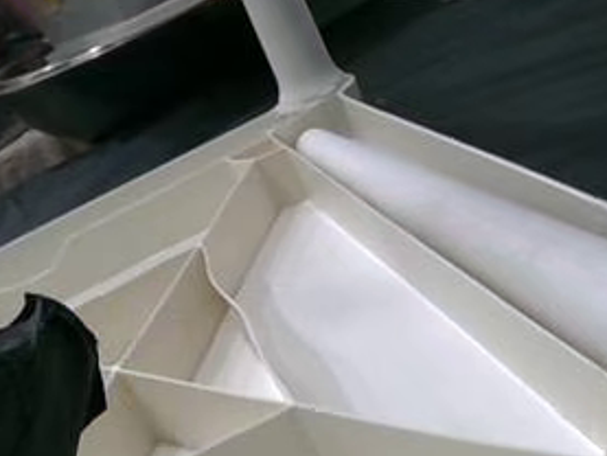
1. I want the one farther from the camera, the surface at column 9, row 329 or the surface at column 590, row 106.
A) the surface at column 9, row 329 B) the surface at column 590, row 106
B
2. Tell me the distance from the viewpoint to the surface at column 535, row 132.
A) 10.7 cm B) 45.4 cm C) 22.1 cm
B
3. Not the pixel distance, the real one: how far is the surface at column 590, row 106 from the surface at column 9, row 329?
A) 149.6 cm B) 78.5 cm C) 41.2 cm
C
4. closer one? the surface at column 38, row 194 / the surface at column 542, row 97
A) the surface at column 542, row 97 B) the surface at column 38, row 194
A
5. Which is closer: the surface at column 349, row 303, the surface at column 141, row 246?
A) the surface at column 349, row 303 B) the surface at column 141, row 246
A
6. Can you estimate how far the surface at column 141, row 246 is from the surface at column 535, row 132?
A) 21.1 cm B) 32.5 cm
A
